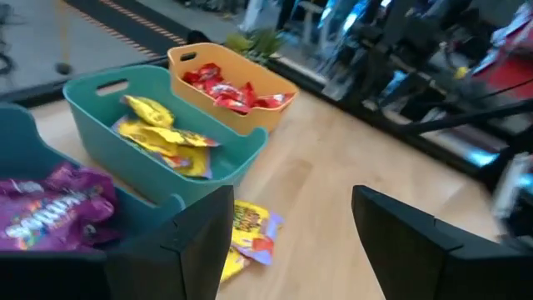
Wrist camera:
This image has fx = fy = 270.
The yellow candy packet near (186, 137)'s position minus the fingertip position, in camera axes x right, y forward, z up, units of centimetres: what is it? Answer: (-10.9, 21.4, 3.7)
